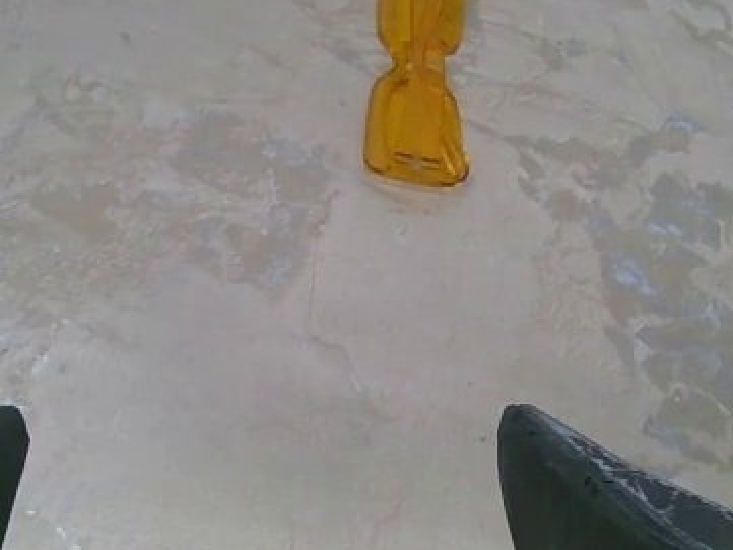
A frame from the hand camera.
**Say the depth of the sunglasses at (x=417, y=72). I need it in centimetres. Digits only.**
37.5

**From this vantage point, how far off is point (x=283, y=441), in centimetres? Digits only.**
29.3

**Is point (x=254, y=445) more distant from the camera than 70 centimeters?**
no

